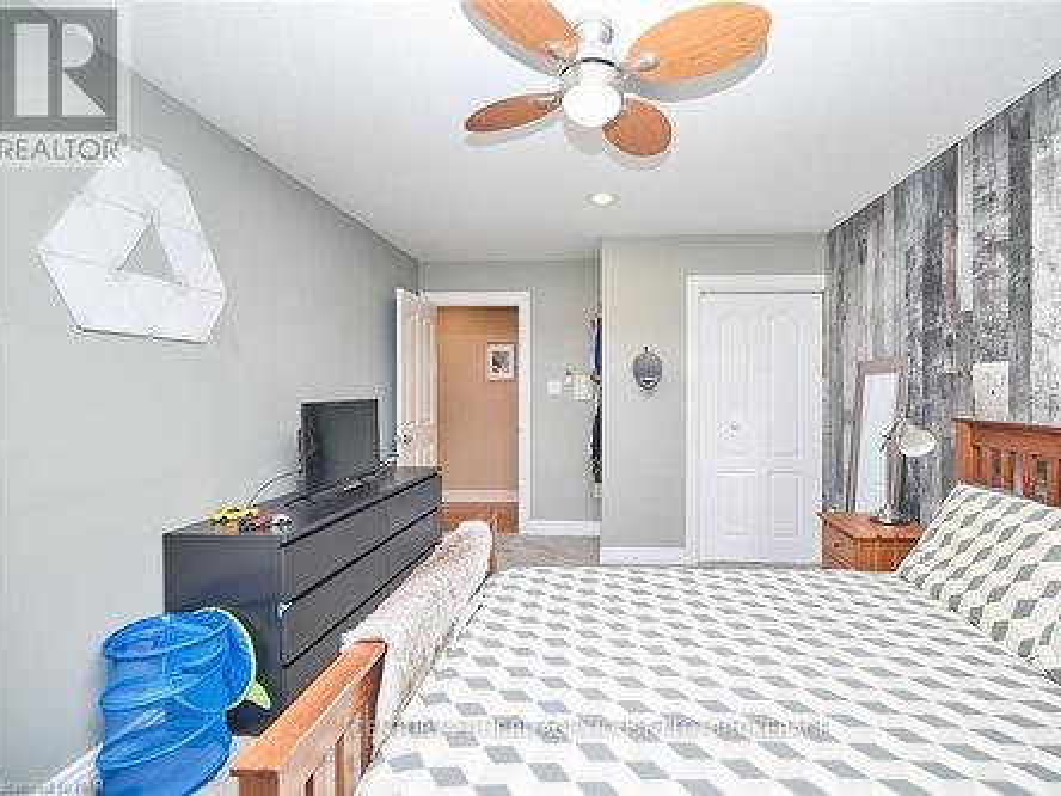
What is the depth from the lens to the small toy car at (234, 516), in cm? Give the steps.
Edges: (209, 517), (259, 513)
True size parallel to the image plane ≈ 21.2 cm
Size in the image = √((259 − 209)² + (517 − 513)²) = 50 px
Focal length ≈ 560 px
Distance from the camera = focal length × true size ÷ size in the image = 560 × 21.2 ÷ 50 = 237.4 cm
